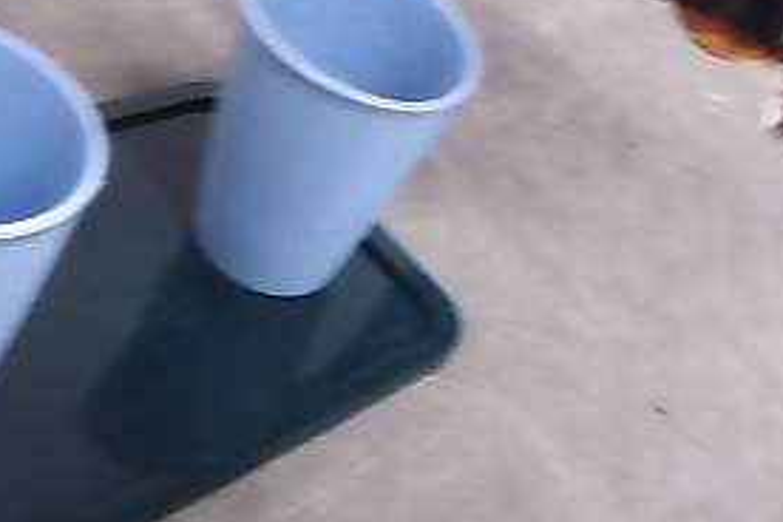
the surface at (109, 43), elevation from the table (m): 0.00
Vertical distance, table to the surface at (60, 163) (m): 0.10
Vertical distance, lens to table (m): 0.34
